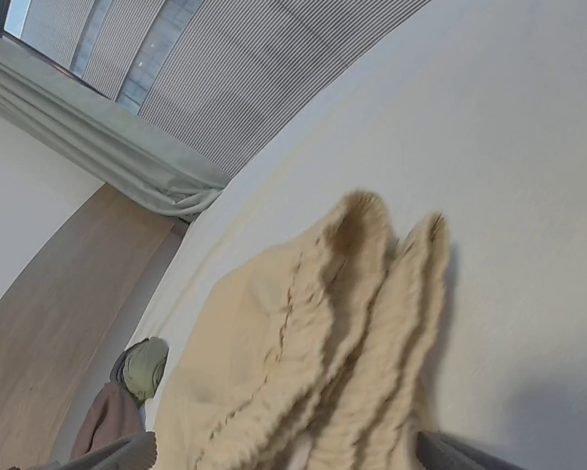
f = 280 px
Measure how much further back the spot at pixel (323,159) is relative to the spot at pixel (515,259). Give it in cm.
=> Estimated 28.2 centimetres.
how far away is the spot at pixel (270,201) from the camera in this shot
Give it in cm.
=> 45.1 centimetres, roughly.
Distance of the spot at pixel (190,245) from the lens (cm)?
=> Its depth is about 91.6 centimetres.
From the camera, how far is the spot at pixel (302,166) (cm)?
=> It's roughly 43.7 centimetres from the lens.
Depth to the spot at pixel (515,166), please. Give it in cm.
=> Depth: 12.7 centimetres.
